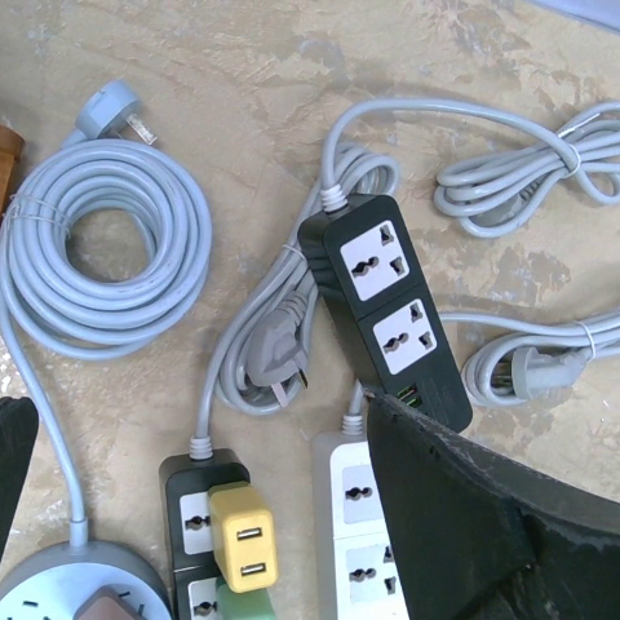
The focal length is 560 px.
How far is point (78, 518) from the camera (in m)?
0.310
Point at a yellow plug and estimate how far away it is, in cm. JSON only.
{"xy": [240, 516], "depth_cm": 26.8}
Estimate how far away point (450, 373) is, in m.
0.329
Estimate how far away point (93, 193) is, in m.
0.292
